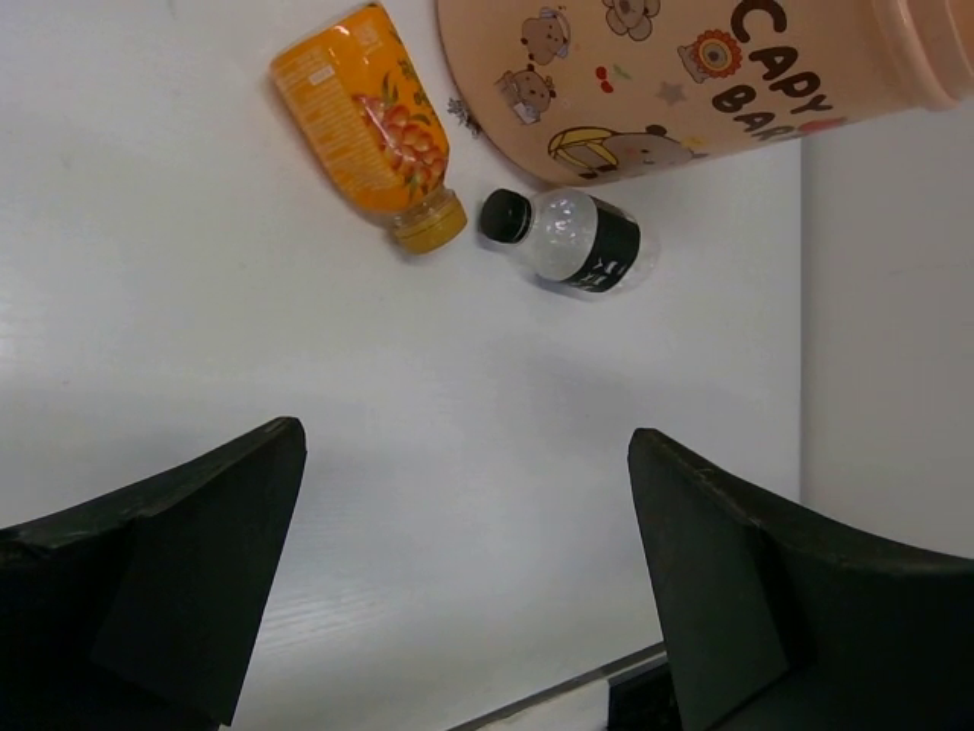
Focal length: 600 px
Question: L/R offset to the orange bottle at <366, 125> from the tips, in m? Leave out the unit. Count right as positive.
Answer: -0.052

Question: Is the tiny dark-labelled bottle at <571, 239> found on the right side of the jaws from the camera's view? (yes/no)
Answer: yes

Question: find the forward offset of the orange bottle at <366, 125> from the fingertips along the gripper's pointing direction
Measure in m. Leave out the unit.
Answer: 0.181

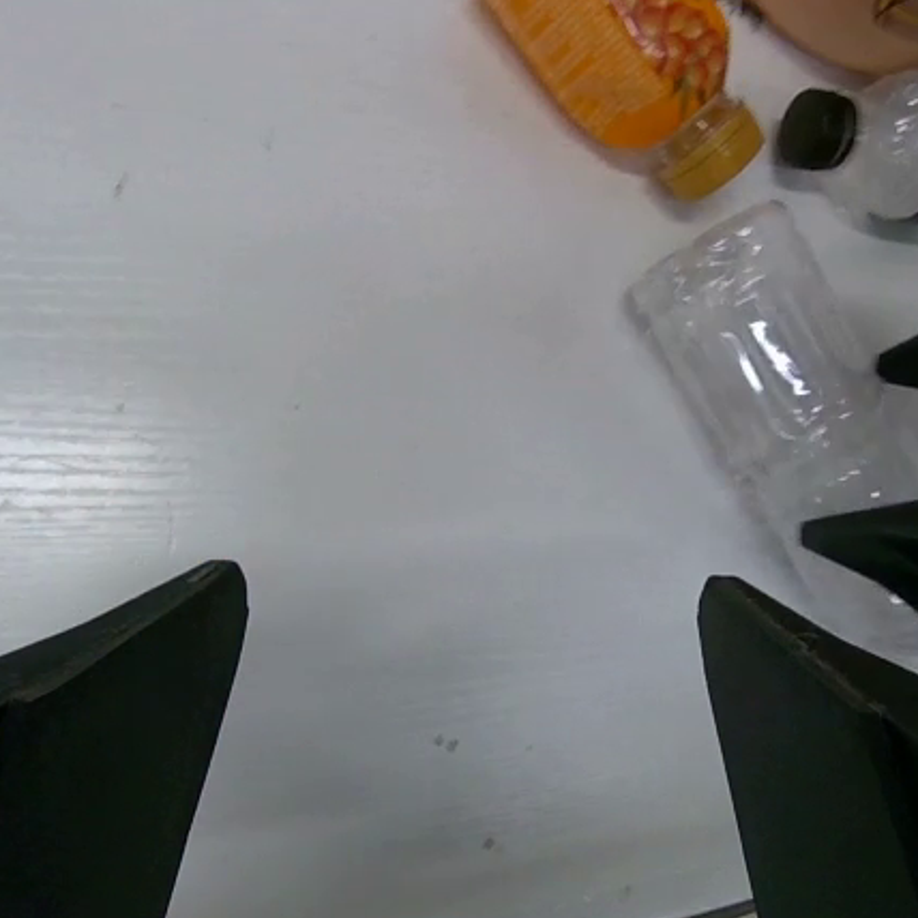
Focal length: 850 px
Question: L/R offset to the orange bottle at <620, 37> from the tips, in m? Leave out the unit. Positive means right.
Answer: 0.044

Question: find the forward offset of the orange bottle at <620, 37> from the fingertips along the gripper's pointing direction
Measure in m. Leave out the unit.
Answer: 0.218

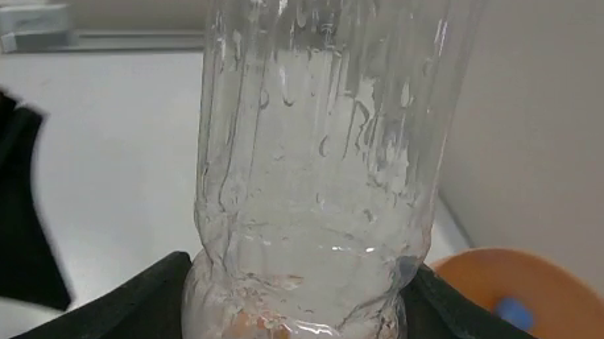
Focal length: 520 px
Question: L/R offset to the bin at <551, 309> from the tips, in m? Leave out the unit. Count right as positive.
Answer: 0.208

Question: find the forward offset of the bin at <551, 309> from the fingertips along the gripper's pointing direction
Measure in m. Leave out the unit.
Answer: 0.130

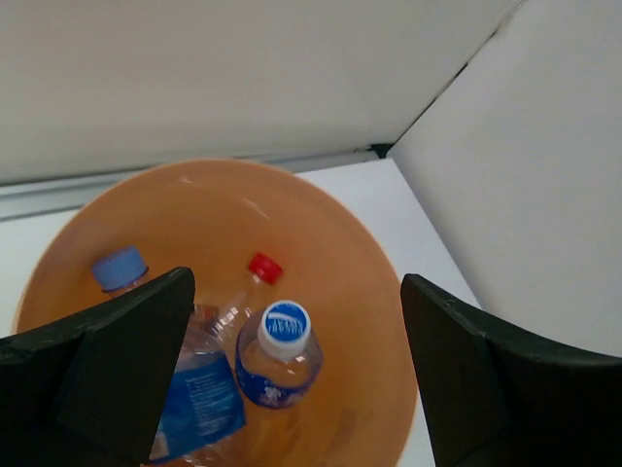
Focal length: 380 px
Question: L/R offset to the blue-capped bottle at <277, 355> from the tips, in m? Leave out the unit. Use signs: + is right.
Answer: -0.019

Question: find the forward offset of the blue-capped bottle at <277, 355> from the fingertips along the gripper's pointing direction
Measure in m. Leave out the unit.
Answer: 0.030

